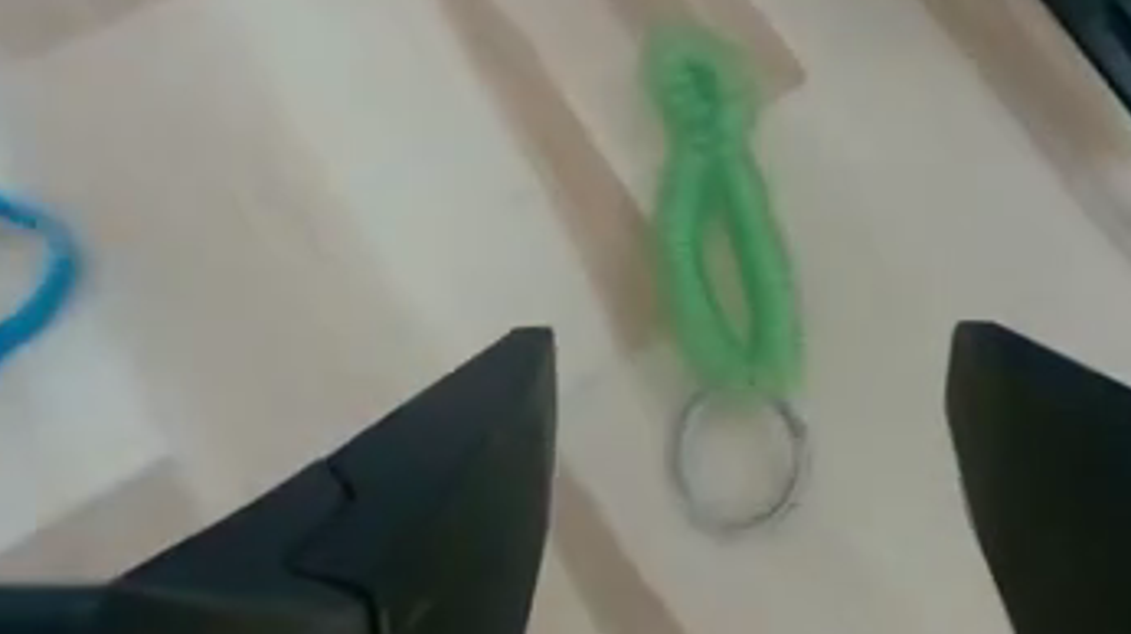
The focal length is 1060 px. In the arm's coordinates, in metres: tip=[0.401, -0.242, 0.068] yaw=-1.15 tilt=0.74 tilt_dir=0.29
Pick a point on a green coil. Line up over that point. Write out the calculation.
Green coil: at (717, 227)
Spot straight below the gripper: (677, 466)
Offset right in the image ≈ 0.007 m
Offset up in the image ≈ 0.042 m
Image right, in the arm's axes = (cos(yaw), sin(yaw)) = (cos(-1.15), sin(-1.15)) = (0.408, -0.913)
Image up, in the arm's axes = (-sin(yaw), cos(yaw)) = (0.913, 0.408)
Move = offset right * image right + offset up * image up = 0.007 * (0.408, -0.913) + 0.042 * (0.913, 0.408) = (0.041, 0.011) m
Target = tip + move = (0.401, -0.242) + (0.041, 0.011) = (0.442, -0.231) m
Distance to move = sqrt(0.041^2 + 0.011^2) = 0.042 m
Lined up before the move (within 0.02 m)? 0.042 >= 0.02, so no
